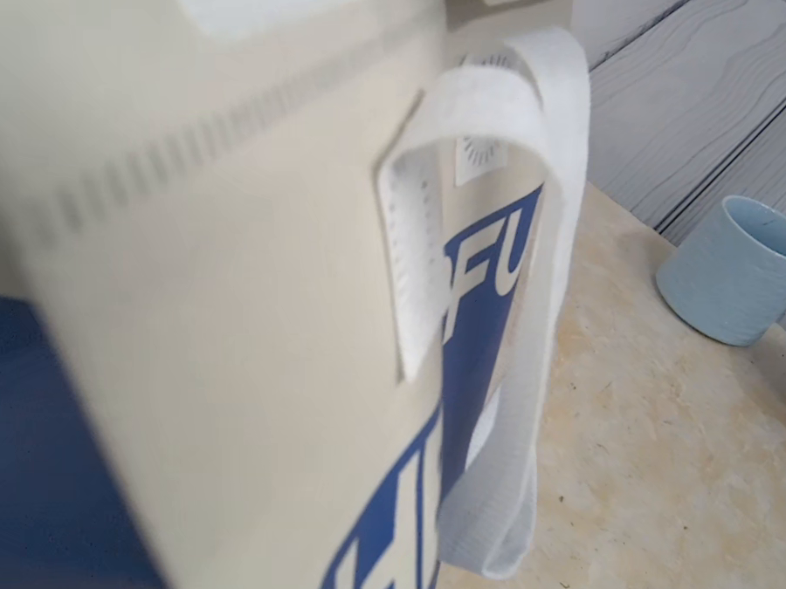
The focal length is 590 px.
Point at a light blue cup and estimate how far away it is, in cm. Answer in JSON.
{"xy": [732, 278], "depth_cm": 48.3}
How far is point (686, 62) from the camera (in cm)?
60.3
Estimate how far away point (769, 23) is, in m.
0.55
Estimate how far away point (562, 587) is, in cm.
30.8
